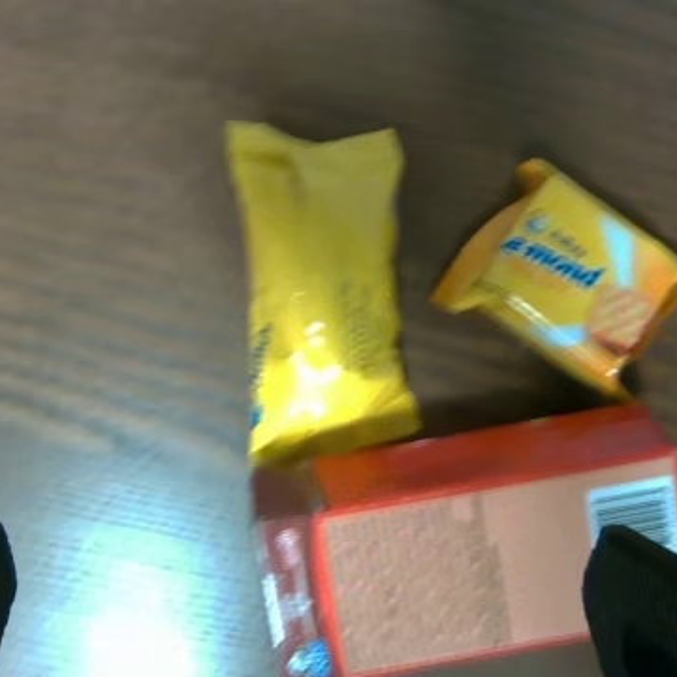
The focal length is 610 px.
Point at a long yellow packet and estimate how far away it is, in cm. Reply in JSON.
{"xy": [333, 403], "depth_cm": 20.9}
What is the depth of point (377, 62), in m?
0.23
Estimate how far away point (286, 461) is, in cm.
22.1
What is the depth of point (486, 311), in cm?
23.7
